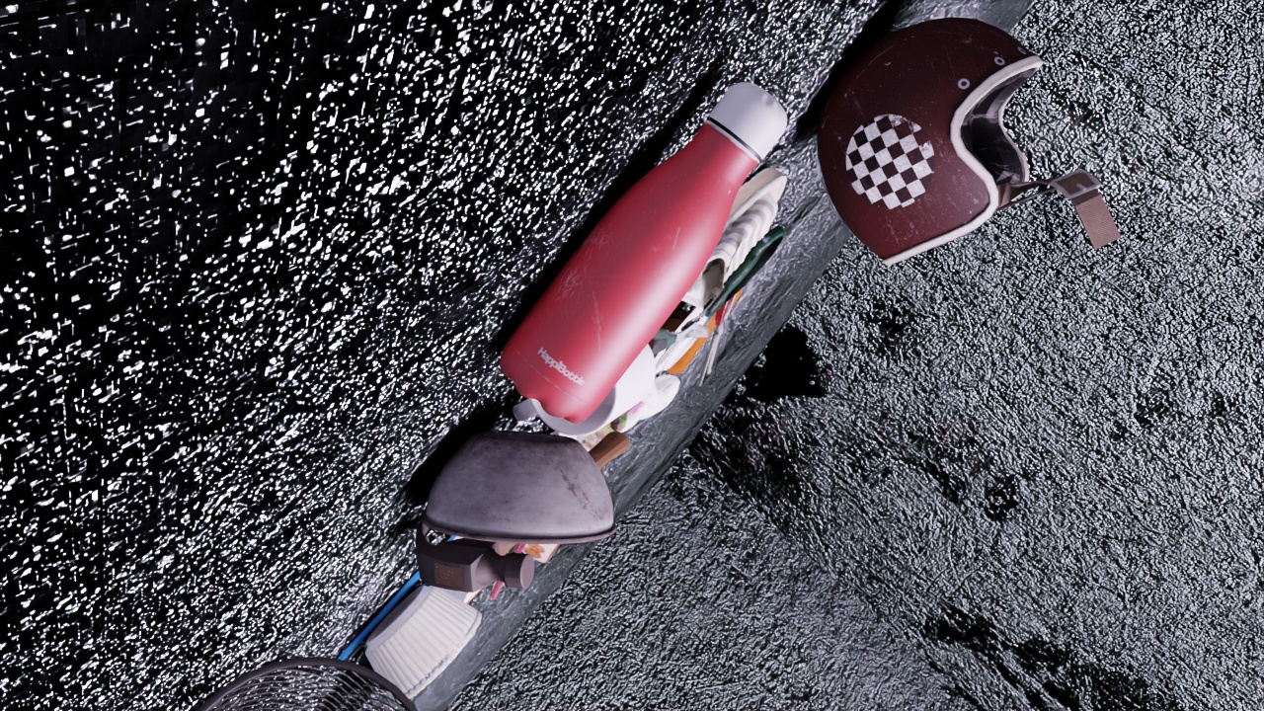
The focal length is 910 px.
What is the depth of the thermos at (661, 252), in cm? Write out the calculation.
Opposite edges: (772, 94), (532, 398)
Actual span parallel to the image plane ≈ 24.6 cm
Span in pixels = √((772 − 532)² + (398 − 94)²) = 387 px
Depth = focal length × actual span ÷ span in pixels = 910 × 24.6 ÷ 387 = 57.8 cm
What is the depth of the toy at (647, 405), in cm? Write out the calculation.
Opposite edges: (675, 375), (622, 432)
Actual span parallel to the image plane ≈ 9.0 cm
Span in pixels = √((675 − 622)² + (432 − 375)²) = 78 px
Depth = focal length × actual span ÷ span in pixels = 910 × 9.0 ÷ 78 = 105.0 cm
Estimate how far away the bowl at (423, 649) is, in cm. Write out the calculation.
Opposite edges: (465, 592), (385, 678)
Actual span parallel to the image plane ≈ 11.6 cm
Span in pixels = √((465 − 385)² + (678 − 592)²) = 117 px
Depth = focal length × actual span ÷ span in pixels = 910 × 11.6 ÷ 117 = 90.2 cm
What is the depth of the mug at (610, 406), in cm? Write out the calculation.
Opposite edges: (515, 417), (653, 355)
Actual span parallel to the image plane ≈ 12.2 cm
Span in pixels = √((653 − 515)² + (417 − 355)²) = 151 px
Depth = focal length × actual span ÷ span in pixels = 910 × 12.2 ÷ 151 = 73.5 cm
